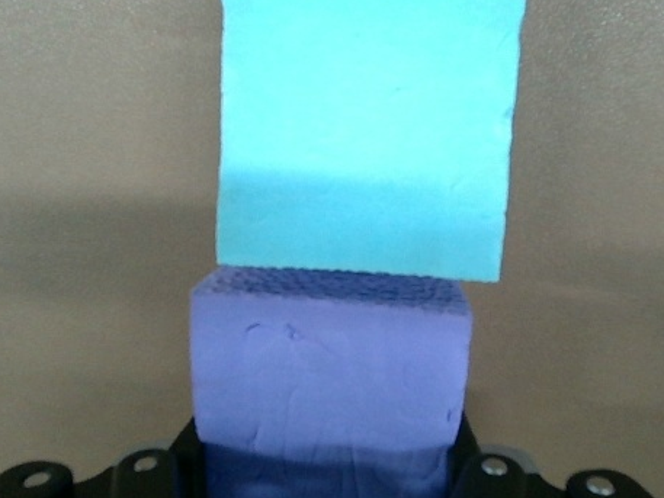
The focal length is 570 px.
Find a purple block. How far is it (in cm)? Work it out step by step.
Pixel: (329, 375)
Endpoints: (195, 413), (461, 413)
Apparent span = 461 - 195 = 266 px
Physical span ≈ 5.5 cm
Distance from the camera = focal length * physical span / apparent span = 570 * 5.5 / 266 = 11.8 cm
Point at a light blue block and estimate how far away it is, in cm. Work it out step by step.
Pixel: (371, 73)
Endpoints: (223, 114), (511, 121)
Apparent span = sqrt((511 - 223)^2 + (121 - 114)^2) = 288 px
Physical span ≈ 5.7 cm
Distance from the camera = focal length * physical span / apparent span = 570 * 5.7 / 288 = 11.3 cm
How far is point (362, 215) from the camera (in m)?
0.114
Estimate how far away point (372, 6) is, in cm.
10.8
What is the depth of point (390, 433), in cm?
11.6
